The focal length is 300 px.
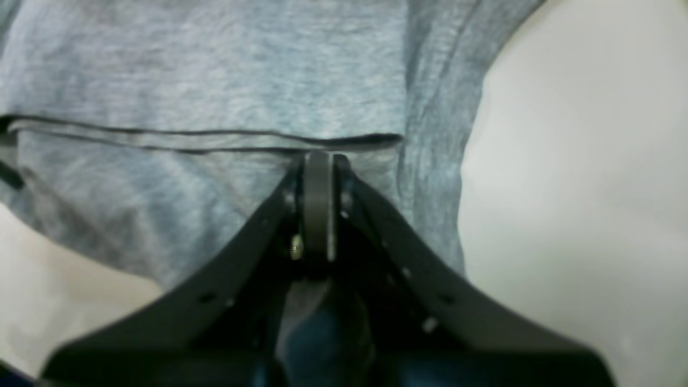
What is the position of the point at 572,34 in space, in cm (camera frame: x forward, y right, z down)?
(11.3, 8.8, -6.2)

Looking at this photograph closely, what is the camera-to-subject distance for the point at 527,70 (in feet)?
0.38

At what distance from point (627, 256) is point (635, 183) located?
2.8cm

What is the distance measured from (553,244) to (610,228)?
0.02 meters

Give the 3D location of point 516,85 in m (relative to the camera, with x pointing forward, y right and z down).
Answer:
(0.115, 0.067, -0.043)

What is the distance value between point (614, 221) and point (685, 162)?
0.118 ft

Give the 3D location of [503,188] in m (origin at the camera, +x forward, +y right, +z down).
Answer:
(0.113, 0.061, -0.002)

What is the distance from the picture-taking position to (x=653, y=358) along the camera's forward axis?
0.11m

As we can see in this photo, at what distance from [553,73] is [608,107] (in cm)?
2.4

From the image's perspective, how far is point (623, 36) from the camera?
0.11 m

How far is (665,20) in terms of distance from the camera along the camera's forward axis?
4.28 inches

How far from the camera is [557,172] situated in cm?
11.2

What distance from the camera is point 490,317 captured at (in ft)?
0.17

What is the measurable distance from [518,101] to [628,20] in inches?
2.06

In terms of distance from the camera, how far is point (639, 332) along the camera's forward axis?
11.3cm

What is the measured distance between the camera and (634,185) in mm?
111

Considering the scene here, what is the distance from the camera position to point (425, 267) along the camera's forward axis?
65 mm

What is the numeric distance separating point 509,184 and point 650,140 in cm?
5.6
